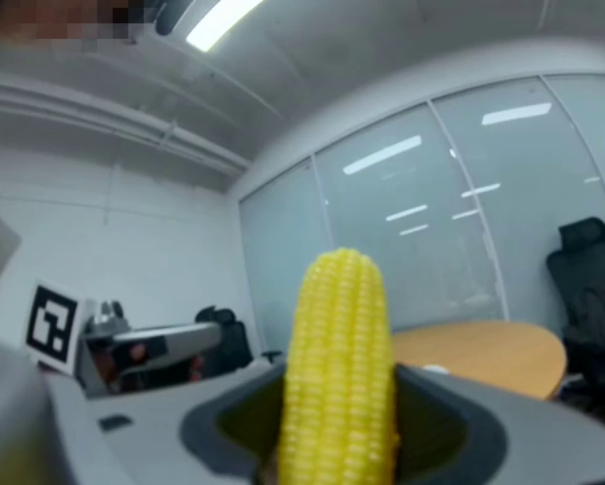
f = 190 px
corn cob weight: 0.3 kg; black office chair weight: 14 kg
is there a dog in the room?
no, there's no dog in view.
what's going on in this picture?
a yellow corn cob stands upright close to the camera in an office-like room with frosted glass panels, a rounded wooden-looking table and black chairs.
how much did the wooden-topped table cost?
can't tell from the photo
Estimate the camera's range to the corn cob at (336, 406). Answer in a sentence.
The camera is 0.07 metres from the corn cob at (336, 406).
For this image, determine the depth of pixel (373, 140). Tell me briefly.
Close to 1.44 metres.
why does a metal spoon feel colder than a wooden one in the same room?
metal conducts heat away from your hand faster than wood does.
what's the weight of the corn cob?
0.3 kg
